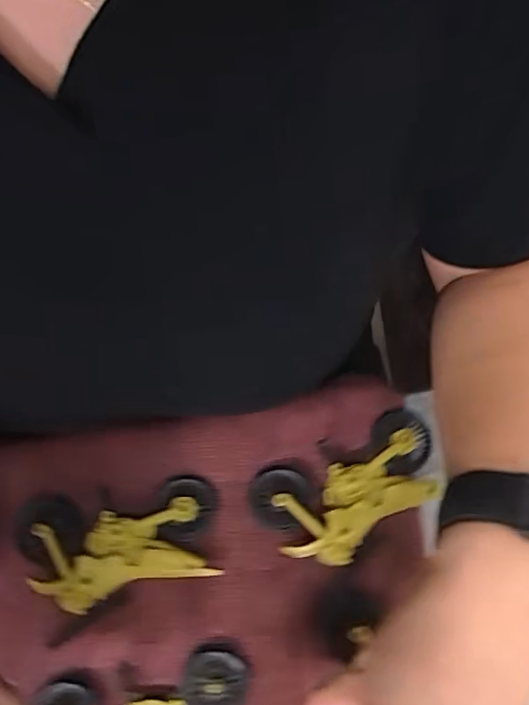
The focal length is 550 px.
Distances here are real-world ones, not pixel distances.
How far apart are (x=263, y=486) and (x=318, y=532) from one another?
43 mm

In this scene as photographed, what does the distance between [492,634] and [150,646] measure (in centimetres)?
20.0

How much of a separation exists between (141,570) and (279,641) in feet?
0.30

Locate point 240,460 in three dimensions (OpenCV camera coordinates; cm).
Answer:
(-1.5, 6.8, 34.6)

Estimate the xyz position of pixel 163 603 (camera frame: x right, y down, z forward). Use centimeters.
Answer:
(-5.9, 14.6, 32.3)

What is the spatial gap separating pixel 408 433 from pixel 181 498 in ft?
0.47

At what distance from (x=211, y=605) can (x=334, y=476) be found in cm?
10.5

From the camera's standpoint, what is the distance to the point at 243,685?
0.32m

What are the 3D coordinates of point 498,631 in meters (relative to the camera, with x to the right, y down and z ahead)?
(0.088, 0.105, 0.208)

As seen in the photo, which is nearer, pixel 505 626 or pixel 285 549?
pixel 505 626

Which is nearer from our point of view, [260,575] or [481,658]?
[481,658]

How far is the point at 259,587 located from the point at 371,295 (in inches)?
7.31

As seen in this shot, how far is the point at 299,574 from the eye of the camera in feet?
1.09

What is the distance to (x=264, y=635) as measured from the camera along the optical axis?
0.33 metres

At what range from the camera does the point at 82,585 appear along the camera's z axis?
1.030 ft

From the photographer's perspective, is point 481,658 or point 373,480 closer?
point 481,658

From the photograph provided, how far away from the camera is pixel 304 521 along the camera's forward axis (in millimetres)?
325

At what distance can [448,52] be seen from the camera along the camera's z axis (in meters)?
0.28

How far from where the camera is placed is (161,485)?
1.130ft

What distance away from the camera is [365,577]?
332 mm

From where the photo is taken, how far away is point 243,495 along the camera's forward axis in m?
0.34
